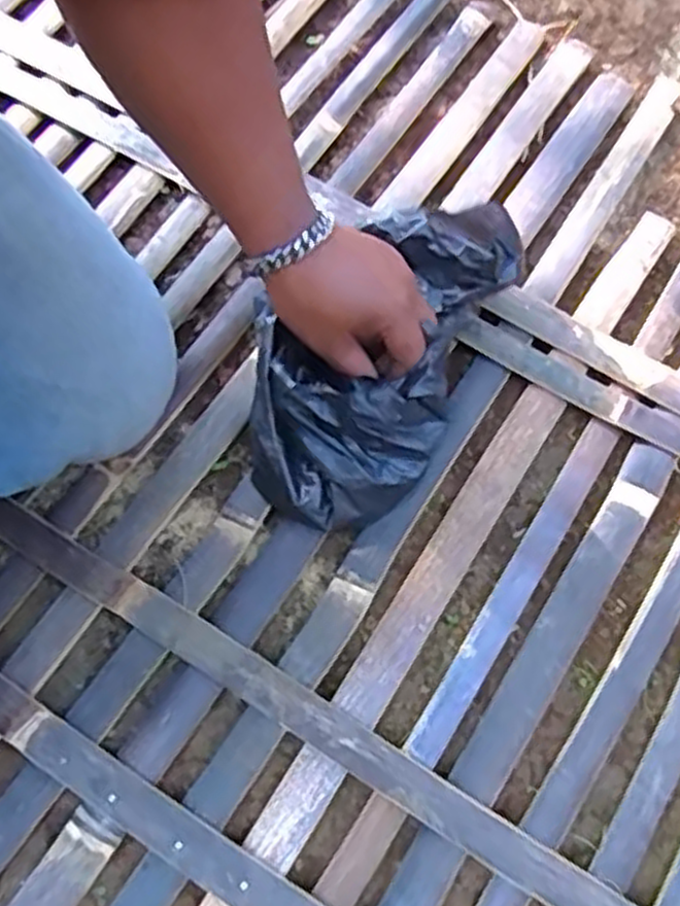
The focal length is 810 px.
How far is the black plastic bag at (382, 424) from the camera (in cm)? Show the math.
Edge pixels: (492, 202), (324, 532)
Physical size ≈ 26.0 cm
Size in the image = √((492 - 324)² + (532 - 202)²) = 370 px
Distance from the camera = focal length × physical size / size in the image = 810 × 26.0 / 370 = 56.9 cm
